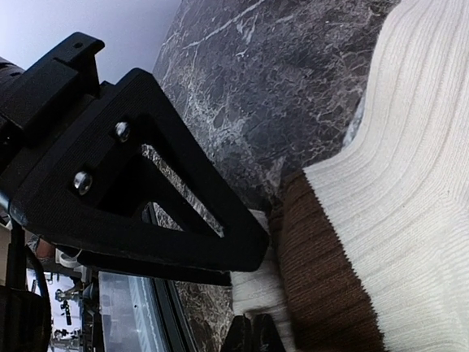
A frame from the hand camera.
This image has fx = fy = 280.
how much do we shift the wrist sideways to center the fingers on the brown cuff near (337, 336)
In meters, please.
right 0.026
